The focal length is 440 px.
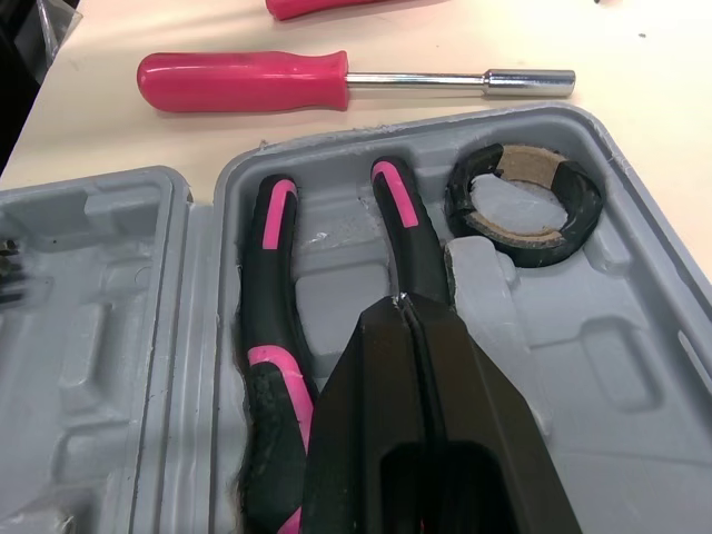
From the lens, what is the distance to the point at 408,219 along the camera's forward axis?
0.125 meters

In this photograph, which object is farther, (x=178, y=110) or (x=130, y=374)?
(x=178, y=110)

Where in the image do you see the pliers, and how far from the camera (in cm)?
(272,324), 11.2 cm

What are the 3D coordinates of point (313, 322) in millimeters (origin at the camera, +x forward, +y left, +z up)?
(124, 13, -15)

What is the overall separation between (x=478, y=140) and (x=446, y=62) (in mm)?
83

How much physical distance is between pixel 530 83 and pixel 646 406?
0.131 m

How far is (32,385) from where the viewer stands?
0.123 metres

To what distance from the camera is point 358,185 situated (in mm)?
151

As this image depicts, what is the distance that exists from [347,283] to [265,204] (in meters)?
0.034

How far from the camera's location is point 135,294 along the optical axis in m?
0.136

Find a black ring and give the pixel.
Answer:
(523, 205)

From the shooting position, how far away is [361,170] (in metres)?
0.147

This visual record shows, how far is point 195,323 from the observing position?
111 mm

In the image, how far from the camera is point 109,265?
14.5 centimetres

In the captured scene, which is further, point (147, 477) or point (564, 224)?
point (564, 224)

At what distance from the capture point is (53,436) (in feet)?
0.377

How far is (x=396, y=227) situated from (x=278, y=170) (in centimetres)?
4.5

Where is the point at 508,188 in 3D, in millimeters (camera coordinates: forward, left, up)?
(139, -48, 25)

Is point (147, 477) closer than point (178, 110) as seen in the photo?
Yes
